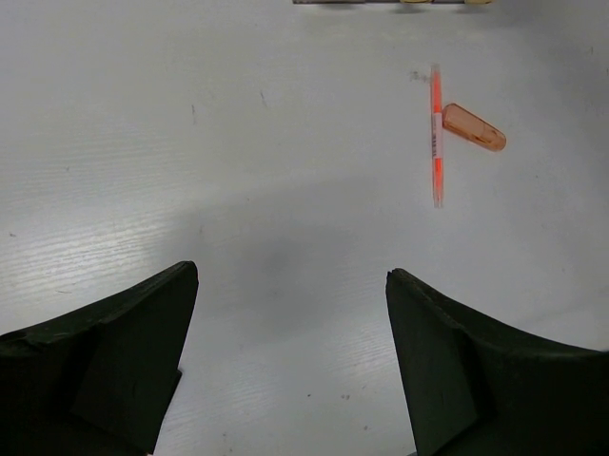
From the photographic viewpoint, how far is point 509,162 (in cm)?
43.0

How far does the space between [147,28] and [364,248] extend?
0.279 meters

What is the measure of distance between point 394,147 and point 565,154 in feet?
0.790

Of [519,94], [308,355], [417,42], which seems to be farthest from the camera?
[519,94]

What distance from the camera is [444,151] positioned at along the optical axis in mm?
404

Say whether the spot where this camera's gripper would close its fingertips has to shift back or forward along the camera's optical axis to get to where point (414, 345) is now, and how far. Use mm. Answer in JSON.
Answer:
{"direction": "back", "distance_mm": 39}

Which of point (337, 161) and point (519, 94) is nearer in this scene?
point (337, 161)

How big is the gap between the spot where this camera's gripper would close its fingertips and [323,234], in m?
0.213

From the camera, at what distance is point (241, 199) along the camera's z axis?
0.338m

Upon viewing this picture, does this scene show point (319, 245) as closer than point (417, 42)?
Yes

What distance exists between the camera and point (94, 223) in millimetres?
302

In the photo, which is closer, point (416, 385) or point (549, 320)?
point (416, 385)

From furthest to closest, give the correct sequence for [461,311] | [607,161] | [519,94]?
1. [607,161]
2. [519,94]
3. [461,311]

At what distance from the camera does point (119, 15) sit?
310 millimetres

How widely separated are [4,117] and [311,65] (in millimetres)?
260

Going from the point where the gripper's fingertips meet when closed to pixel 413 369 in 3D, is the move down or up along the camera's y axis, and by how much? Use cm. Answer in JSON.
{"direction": "down", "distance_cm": 2.5}

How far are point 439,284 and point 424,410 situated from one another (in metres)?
0.318

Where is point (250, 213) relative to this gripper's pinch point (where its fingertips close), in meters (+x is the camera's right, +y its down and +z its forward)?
(-0.043, -0.033, 0.191)

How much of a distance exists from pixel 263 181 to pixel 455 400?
285mm

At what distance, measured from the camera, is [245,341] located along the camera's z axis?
1.106 feet

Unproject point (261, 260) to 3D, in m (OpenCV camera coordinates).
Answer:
(-0.040, 0.027, 0.342)

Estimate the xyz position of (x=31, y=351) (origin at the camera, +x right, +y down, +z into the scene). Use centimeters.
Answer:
(-4.6, 2.0, 6.2)

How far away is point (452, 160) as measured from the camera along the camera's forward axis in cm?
40.6

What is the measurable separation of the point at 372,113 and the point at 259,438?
331mm

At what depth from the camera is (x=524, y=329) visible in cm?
43.3

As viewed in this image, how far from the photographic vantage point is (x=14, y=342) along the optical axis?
0.069m

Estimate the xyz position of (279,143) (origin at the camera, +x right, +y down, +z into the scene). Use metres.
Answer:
(-0.024, -0.082, 0.349)
